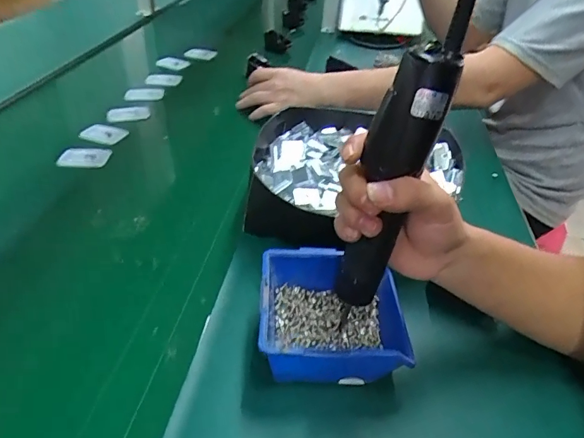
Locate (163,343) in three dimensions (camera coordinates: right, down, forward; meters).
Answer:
(-0.118, 0.115, 0.396)

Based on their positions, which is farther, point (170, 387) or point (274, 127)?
point (274, 127)

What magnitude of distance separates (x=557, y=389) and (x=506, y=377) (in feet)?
0.125

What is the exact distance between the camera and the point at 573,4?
60.3 centimetres

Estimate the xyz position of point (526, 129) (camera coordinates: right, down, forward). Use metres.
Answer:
(0.439, -0.168, 0.815)

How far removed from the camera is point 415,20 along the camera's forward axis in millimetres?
1099

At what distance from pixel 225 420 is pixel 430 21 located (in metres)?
1.016

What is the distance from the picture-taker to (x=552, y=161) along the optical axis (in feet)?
2.619

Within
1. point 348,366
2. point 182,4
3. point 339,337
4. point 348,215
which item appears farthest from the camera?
point 182,4

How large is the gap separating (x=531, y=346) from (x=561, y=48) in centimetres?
45.7

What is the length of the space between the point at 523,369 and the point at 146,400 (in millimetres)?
326

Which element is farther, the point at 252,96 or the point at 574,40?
the point at 252,96

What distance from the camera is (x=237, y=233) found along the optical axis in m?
0.508

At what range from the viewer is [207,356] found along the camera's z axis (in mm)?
375

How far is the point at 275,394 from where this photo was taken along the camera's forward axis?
361 mm

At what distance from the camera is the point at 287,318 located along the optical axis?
0.402 metres

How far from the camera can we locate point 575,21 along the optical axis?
60.9 centimetres

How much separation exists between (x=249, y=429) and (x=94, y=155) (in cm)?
47.2

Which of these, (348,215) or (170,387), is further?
(170,387)

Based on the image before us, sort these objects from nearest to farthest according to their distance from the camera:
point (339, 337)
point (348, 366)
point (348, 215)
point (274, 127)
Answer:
1. point (348, 215)
2. point (348, 366)
3. point (339, 337)
4. point (274, 127)

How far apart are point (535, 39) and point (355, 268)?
1.645 ft

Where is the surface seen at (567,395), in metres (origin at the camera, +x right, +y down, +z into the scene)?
(0.228, 0.146, 0.363)

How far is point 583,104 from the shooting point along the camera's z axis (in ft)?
2.419
